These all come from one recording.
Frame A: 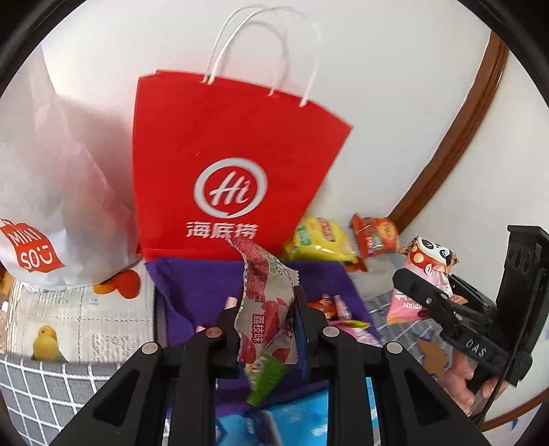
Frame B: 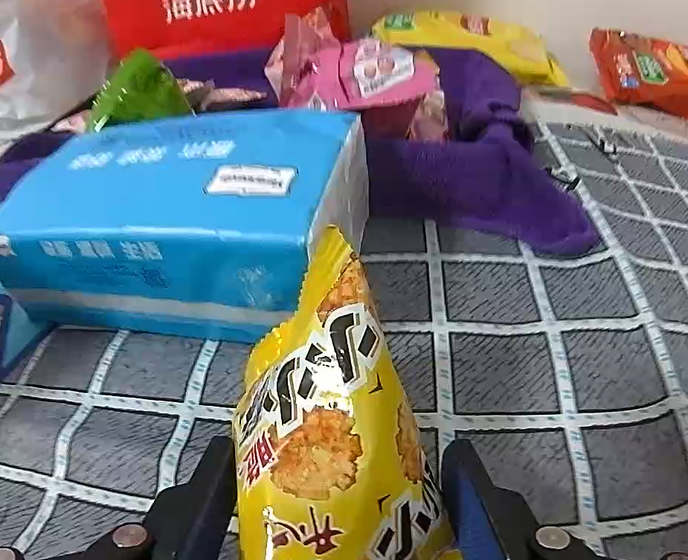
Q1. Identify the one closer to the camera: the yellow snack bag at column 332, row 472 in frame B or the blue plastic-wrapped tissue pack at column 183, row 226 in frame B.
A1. Looks like the yellow snack bag.

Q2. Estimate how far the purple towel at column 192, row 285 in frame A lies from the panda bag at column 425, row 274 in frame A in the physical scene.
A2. I'd say 28.8 cm.

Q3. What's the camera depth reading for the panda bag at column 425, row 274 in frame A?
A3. Estimated at 13.6 cm.

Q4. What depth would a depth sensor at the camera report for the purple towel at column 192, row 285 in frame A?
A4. It's 28.9 cm away.

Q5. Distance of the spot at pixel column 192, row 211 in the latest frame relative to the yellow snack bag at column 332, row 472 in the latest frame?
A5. Just about 8.8 cm.

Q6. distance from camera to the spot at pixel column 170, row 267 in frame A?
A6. 26.9 cm.

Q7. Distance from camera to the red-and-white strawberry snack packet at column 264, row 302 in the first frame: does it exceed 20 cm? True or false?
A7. false

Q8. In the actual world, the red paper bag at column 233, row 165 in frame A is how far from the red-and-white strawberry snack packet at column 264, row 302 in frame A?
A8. ~16.0 cm

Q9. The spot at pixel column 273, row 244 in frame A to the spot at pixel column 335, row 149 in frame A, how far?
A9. About 16.8 cm.

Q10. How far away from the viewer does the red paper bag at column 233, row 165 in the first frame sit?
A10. The depth is 21.0 cm.

